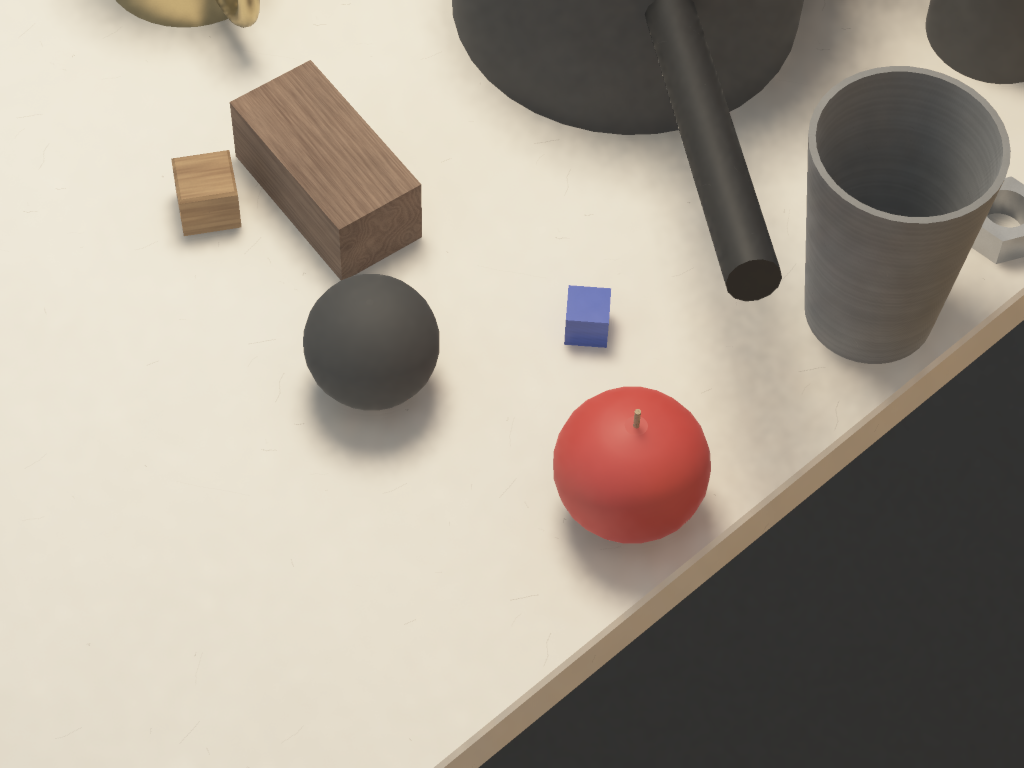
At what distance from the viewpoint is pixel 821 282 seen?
1.041m

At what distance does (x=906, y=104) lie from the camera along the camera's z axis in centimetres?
102.7

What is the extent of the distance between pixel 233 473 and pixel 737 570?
94.3 cm

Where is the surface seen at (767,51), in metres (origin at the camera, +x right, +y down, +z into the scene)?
(0.115, -0.150, 1.132)

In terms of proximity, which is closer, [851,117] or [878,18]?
[851,117]

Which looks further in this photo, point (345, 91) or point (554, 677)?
point (345, 91)

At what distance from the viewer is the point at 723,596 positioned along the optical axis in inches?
75.38

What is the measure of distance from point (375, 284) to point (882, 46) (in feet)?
0.977

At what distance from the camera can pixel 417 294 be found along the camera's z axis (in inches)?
40.64

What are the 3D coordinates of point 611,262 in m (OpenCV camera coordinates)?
(0.044, -0.053, 1.100)

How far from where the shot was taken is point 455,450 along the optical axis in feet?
3.426

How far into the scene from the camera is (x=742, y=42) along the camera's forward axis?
1108 mm

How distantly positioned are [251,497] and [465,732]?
138 mm

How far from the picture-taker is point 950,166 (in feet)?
3.407

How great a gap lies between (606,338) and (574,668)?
0.151 m

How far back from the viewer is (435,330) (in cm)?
103.1
